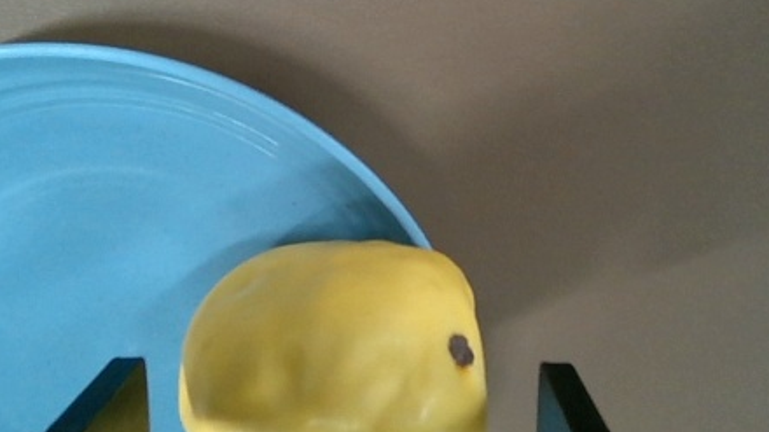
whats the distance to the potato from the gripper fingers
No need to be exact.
0.03 meters.

